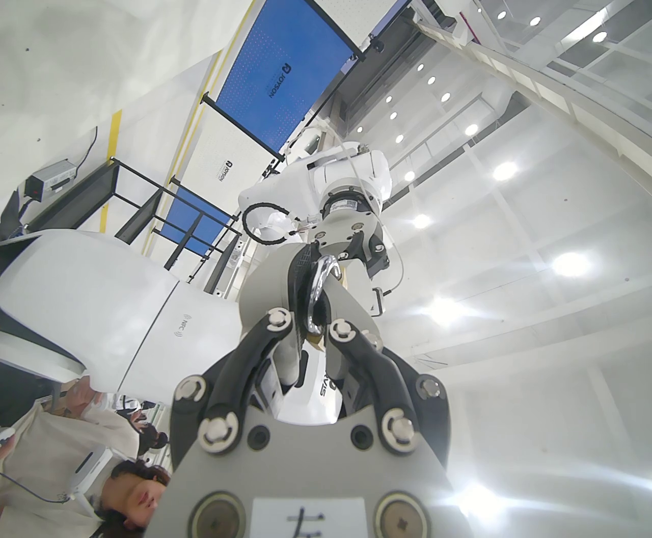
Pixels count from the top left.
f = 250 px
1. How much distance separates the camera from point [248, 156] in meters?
I'd say 3.55 meters.
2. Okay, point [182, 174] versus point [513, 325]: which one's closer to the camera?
Pretty sure it's point [182, 174].
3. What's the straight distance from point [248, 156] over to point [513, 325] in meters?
I get 7.20 meters.
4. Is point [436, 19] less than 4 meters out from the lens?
No
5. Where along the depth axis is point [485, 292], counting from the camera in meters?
The depth is 6.94 meters.
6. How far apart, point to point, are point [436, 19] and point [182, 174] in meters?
Just about 12.23 meters.
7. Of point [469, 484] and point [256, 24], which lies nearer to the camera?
Point [256, 24], I think.
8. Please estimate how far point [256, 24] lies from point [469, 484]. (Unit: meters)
roughly 9.71 meters
